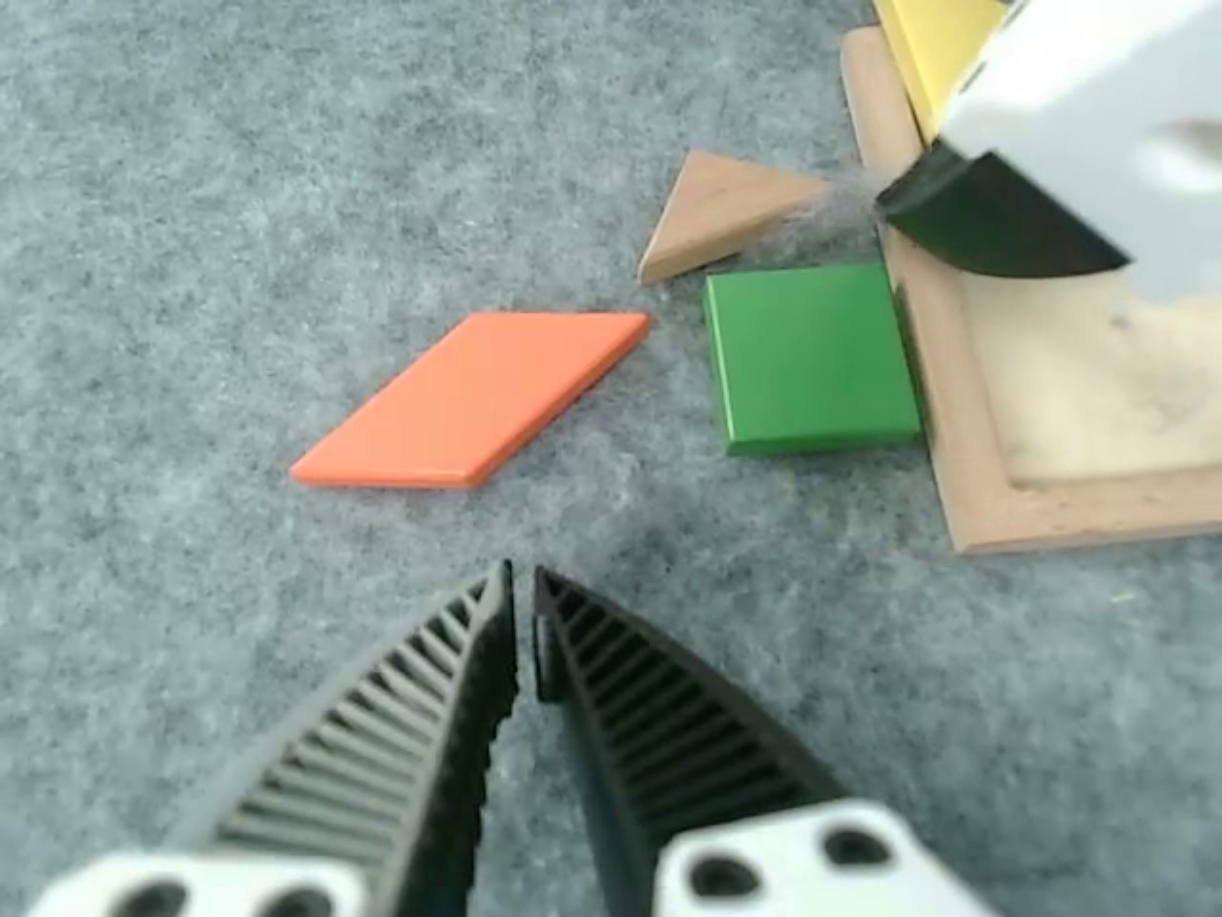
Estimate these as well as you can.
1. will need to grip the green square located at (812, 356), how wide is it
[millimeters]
33 millimeters
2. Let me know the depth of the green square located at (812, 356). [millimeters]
154 millimeters
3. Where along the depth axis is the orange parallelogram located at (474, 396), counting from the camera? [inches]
6 inches
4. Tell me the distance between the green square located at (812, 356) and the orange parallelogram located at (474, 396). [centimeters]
6 centimeters
